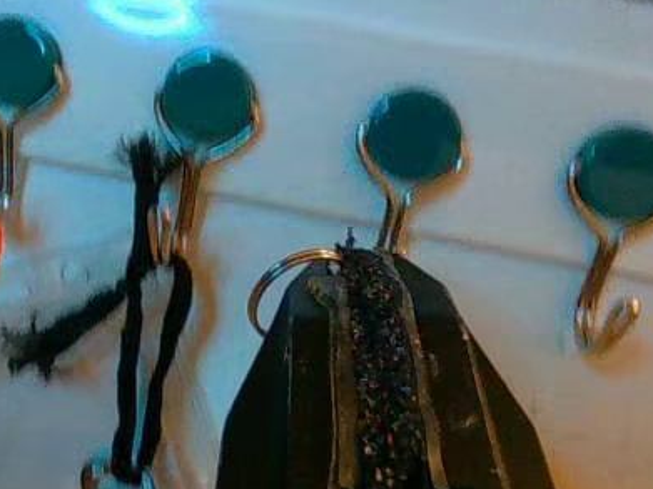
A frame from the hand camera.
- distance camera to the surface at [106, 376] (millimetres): 138
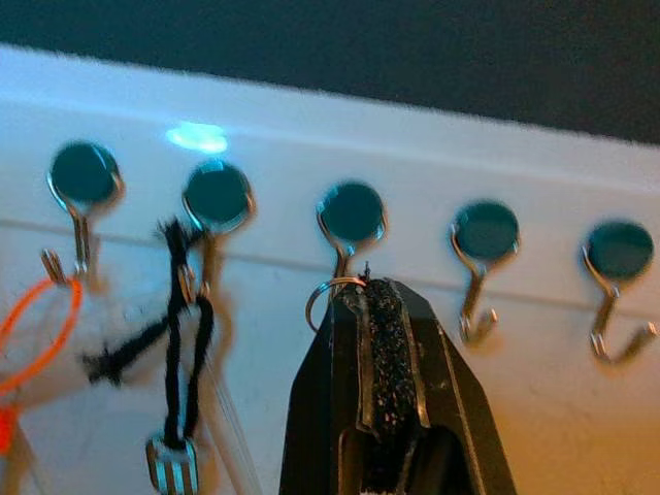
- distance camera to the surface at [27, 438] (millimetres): 126
